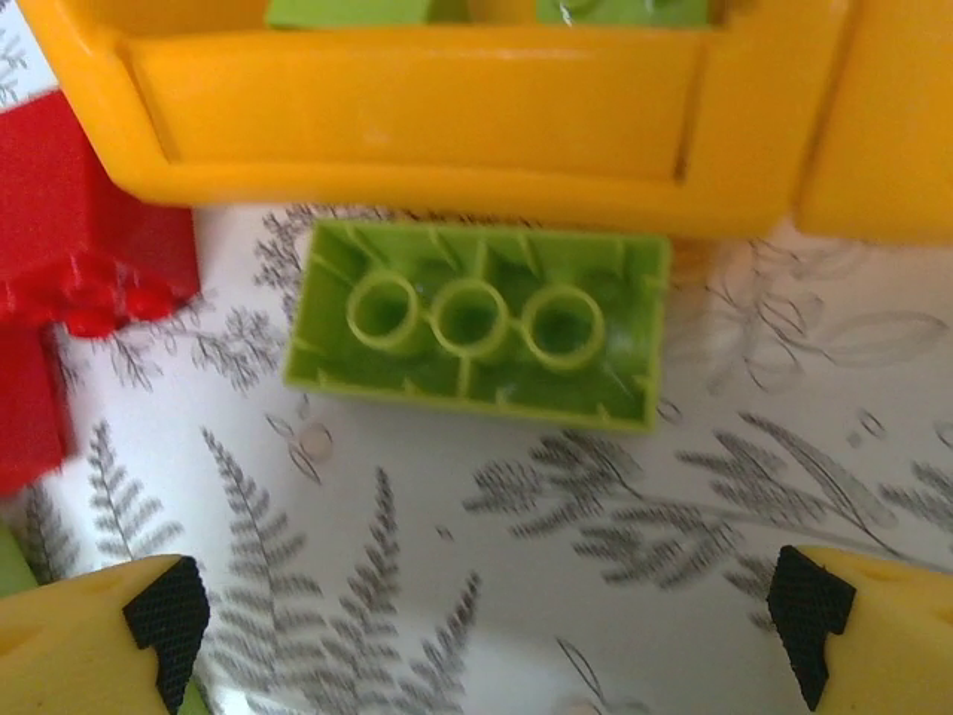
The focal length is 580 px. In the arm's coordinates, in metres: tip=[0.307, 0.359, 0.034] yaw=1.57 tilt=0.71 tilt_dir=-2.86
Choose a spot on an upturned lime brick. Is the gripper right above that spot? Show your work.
Upturned lime brick: at (477, 323)
Where the gripper would land: (510, 566)
Gap right in the image ≈ -0.002 m
Gap up in the image ≈ 0.043 m
Image right, in the arm's axes = (cos(yaw), sin(yaw)) = (cos(1.57), sin(1.57)) = (0.001, 1.000)
Image up, in the arm's axes = (-sin(yaw), cos(yaw)) = (-1.000, 0.001)
Move = gap right × image right + gap up × image up = -0.002 × (0.001, 1.000) + 0.043 × (-1.000, 0.001) = (-0.043, -0.002) m
Goal = tip + move = (0.307, 0.359) + (-0.043, -0.002) = (0.264, 0.357) m
Distance to move = √((-0.043)² + (-0.002)²) = 0.043 m
Lined up (within 0.02 m)? 0.043 ≥ 0.02, so no
